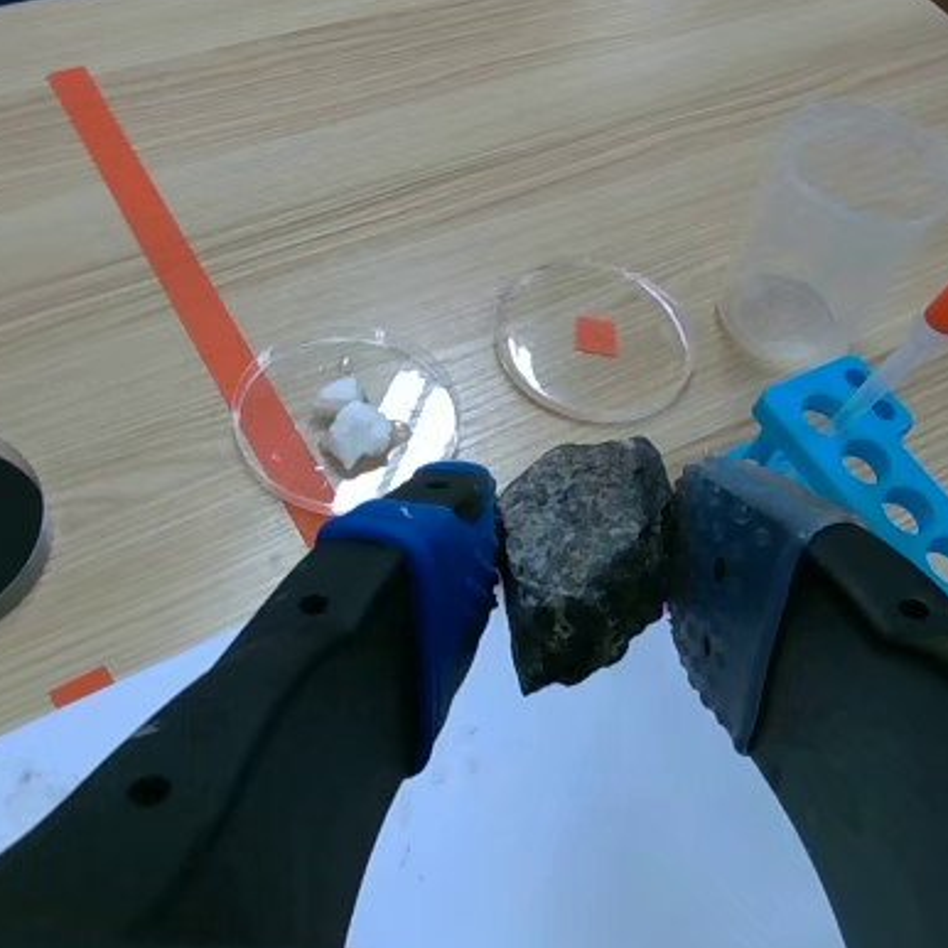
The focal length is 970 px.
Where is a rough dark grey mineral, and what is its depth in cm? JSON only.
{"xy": [588, 516], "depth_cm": 14.4}
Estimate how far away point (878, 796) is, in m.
0.10
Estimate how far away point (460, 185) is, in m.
0.49
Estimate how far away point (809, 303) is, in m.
0.42
